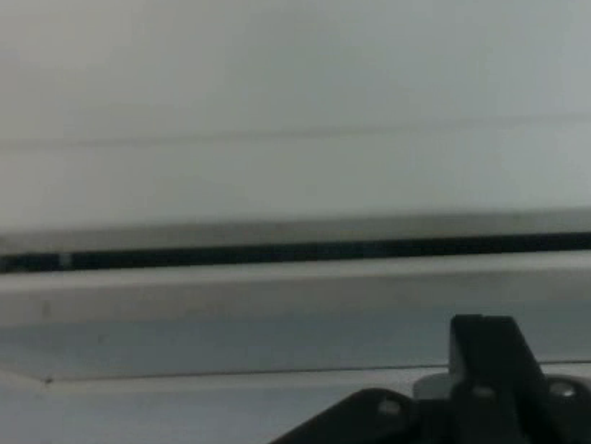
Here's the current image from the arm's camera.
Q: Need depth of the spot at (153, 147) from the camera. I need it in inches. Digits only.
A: 8
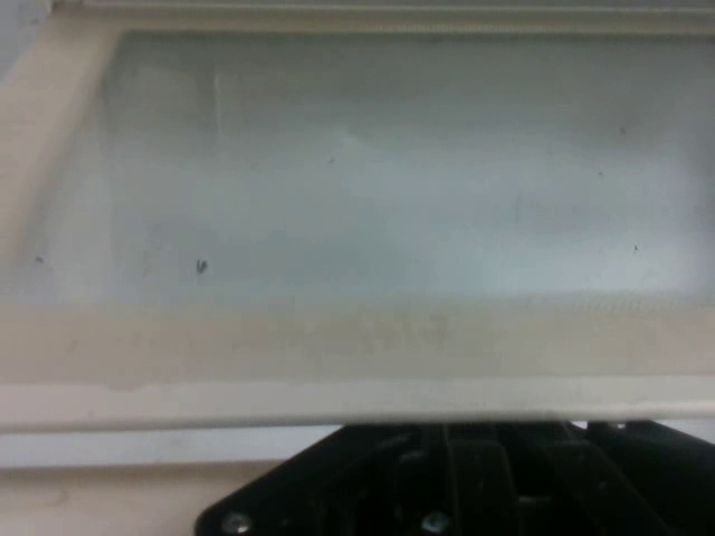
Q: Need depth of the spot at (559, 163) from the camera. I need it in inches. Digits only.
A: 13
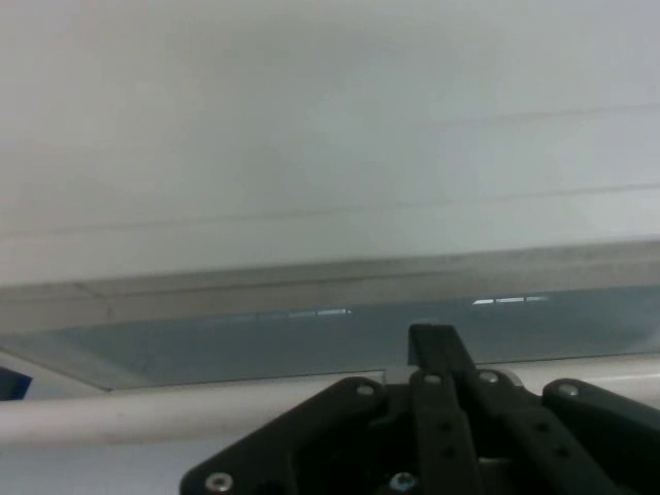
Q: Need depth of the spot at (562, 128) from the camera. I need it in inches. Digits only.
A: 10
